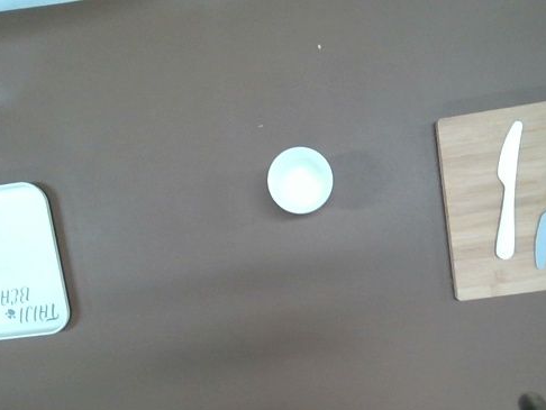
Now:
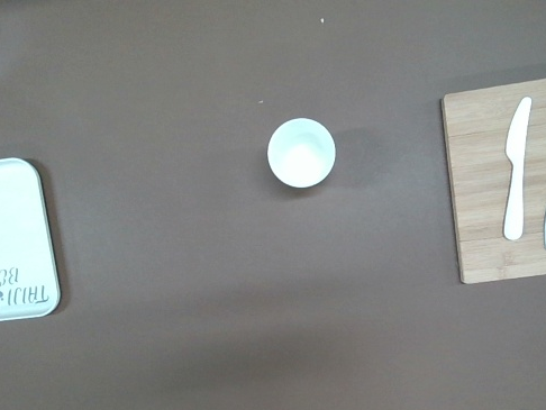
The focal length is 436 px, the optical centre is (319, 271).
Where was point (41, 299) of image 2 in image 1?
[51, 317]
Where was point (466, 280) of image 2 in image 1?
[460, 297]
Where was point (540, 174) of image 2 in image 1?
[531, 195]
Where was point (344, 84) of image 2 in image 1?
[341, 109]
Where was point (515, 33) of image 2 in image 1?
[506, 58]
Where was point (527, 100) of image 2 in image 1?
[518, 124]
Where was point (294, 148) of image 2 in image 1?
[294, 172]
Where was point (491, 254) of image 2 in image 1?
[484, 272]
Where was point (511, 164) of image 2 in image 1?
[503, 186]
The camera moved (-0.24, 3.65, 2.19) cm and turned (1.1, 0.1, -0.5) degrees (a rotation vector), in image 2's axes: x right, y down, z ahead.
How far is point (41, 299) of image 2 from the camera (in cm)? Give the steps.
Match in image 1: (51, 317)
Lens distortion: small
Without the rotation = (51, 317) rotated by (-1.1, -0.1, 0.5) degrees = (49, 323)
Shift in y = 323 - 299 = 24 px
Pixels from centre = 323 - 271 = 52 px
Depth = (focal length · move down - pixels from centre · move ahead) / shift = (436 · 3.65 - 52 · 2.19) / 24 = (1591.4 - 113.88) / 24 = 1477.52 / 24 = 61.6 cm
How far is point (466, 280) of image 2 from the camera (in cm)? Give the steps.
Match in image 1: (460, 297)
Lens distortion: small
Without the rotation = (460, 297) rotated by (-1.1, -0.1, 0.5) degrees = (459, 307)
Shift in y = 307 - 280 = 27 px
Pixels from centre = 307 - 271 = 36 px
Depth = (focal length · move down - pixels from centre · move ahead) / shift = (436 · 3.65 - 36 · 2.19) / 27 = (1591.4 - 78.84) / 27 = 1512.56 / 27 = 56.0 cm
